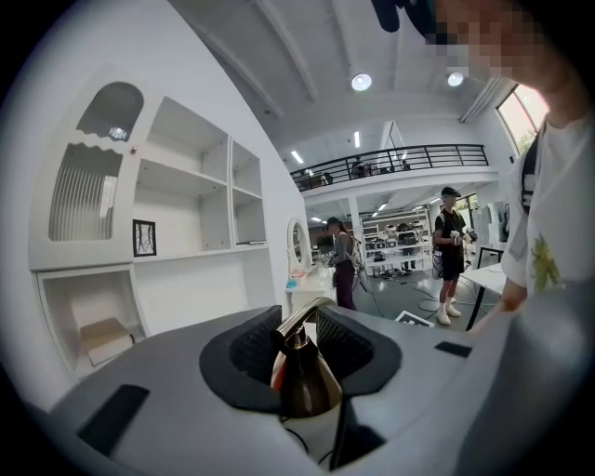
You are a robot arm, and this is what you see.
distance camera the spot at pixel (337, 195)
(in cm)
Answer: 438.1 centimeters.
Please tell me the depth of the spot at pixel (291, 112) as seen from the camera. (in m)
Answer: 3.890 meters.
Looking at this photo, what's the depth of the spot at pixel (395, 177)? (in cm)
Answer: 371.9 centimeters.
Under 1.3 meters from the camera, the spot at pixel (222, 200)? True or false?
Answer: True.
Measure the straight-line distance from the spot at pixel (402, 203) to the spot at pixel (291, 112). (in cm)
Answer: 529.3 centimeters.
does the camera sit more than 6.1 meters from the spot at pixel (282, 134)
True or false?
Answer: False.
